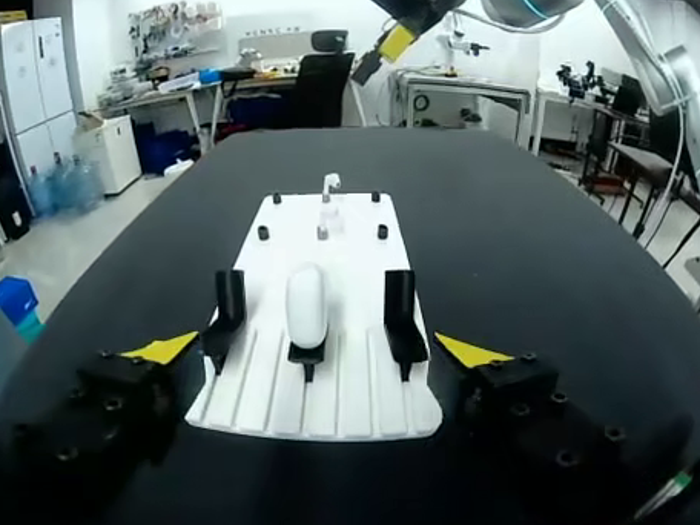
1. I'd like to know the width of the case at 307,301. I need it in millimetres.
23 mm
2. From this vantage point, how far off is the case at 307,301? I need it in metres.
0.181 m
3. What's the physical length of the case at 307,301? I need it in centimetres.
4.9 cm
